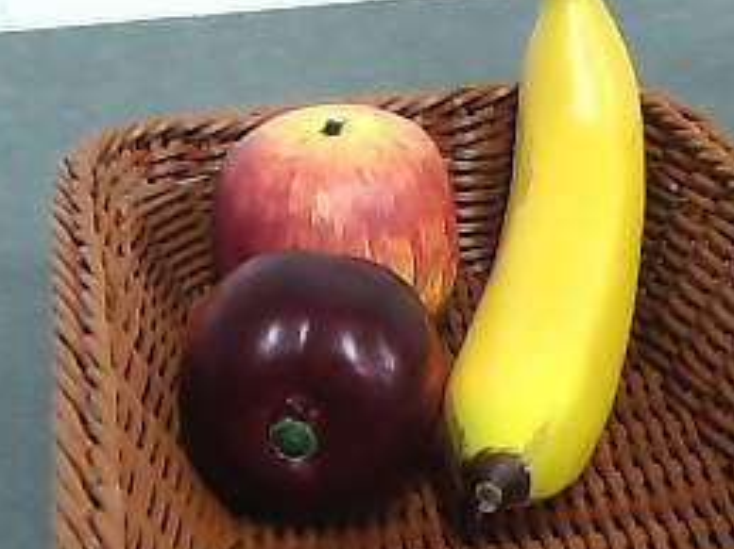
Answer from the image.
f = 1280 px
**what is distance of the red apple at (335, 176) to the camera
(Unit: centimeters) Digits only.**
34.1

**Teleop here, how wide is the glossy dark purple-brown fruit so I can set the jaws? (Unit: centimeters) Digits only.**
6.0

